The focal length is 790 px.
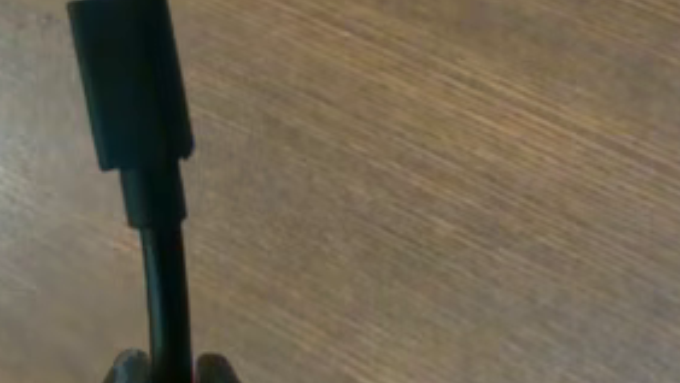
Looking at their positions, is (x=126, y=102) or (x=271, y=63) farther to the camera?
(x=271, y=63)

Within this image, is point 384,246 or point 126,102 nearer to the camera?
point 126,102

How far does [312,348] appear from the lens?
0.27 metres

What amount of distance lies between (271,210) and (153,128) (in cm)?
19.1

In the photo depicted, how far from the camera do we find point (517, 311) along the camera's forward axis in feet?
0.88

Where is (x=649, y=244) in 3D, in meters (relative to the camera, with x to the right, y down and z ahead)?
(0.093, 0.015, 0.267)

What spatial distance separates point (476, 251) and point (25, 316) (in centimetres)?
16.1

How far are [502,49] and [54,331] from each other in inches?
7.31

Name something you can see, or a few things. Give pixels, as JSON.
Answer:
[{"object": "charger cable", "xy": [167, 275]}]

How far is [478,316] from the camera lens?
10.63 inches

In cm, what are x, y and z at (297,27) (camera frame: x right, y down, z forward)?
(-1.5, -5.8, 27.5)

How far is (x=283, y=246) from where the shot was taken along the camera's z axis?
10.79 inches

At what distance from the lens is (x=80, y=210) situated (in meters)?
0.28

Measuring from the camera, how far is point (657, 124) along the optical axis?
26.7 cm

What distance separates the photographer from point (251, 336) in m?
0.28

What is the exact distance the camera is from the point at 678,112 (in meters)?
0.27

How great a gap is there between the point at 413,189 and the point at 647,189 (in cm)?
7.0
